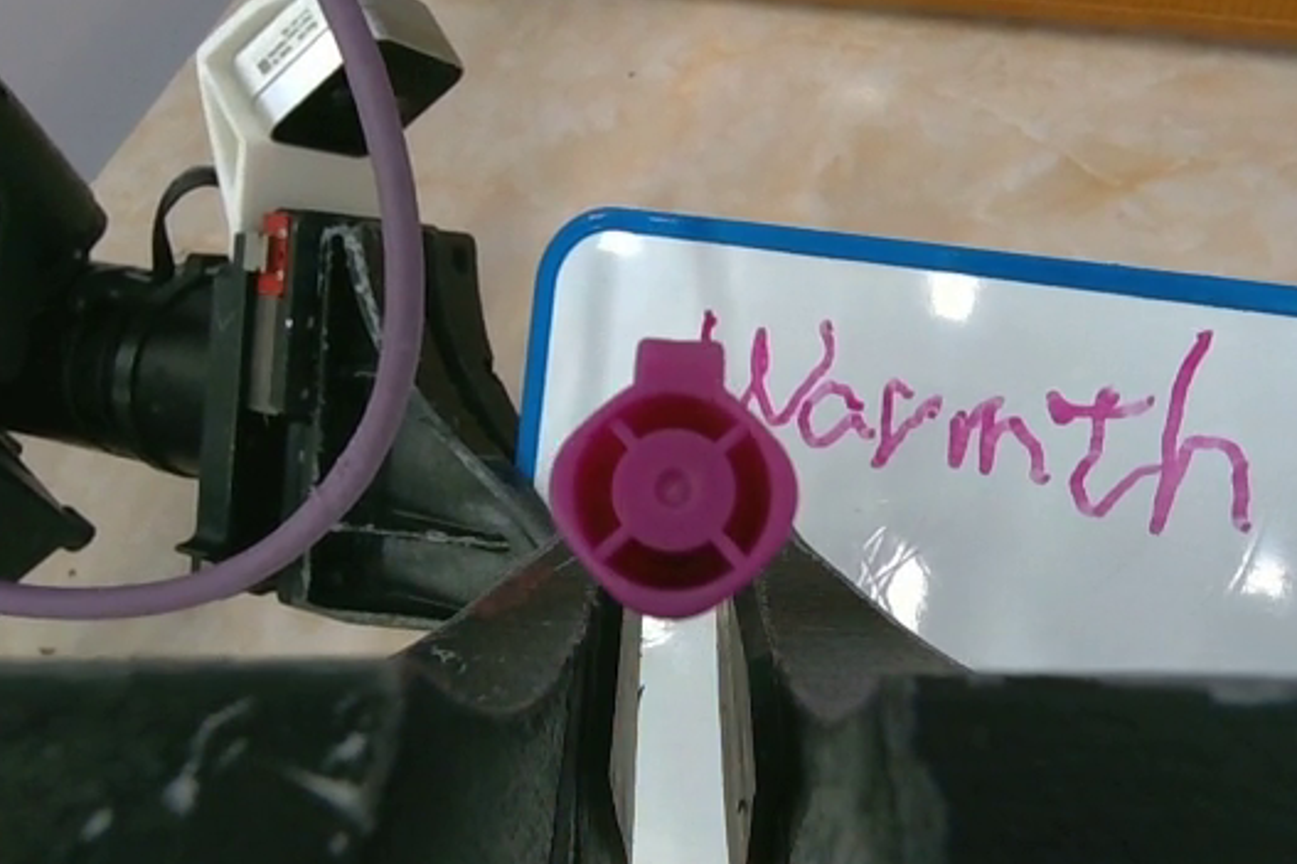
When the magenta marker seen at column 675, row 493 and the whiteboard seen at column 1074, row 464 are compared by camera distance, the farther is the whiteboard.
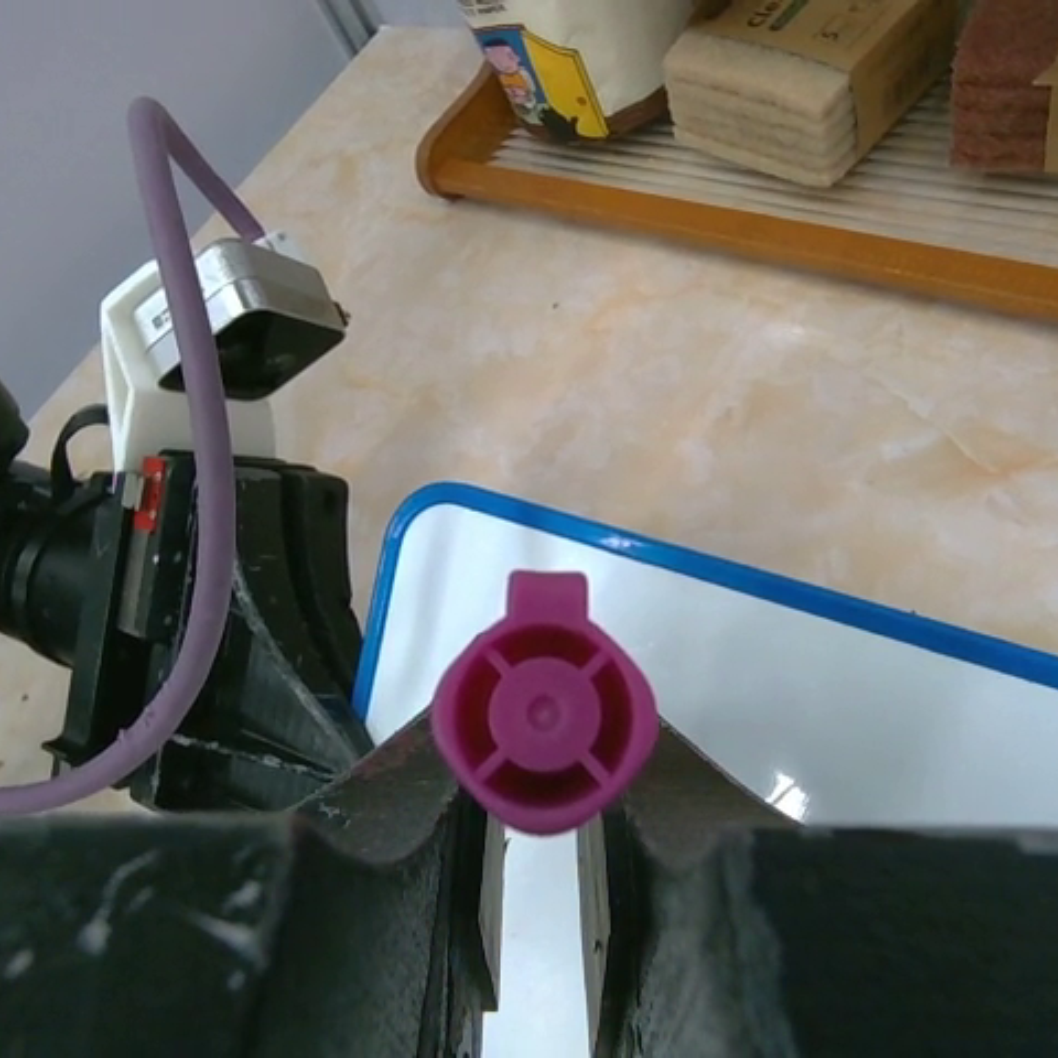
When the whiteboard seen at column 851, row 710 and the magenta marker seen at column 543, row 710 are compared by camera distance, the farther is the whiteboard.
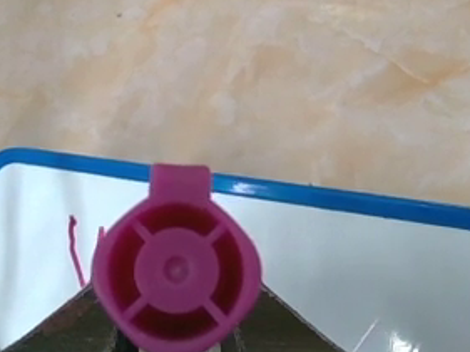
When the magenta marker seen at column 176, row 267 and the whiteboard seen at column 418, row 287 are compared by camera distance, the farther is the whiteboard.
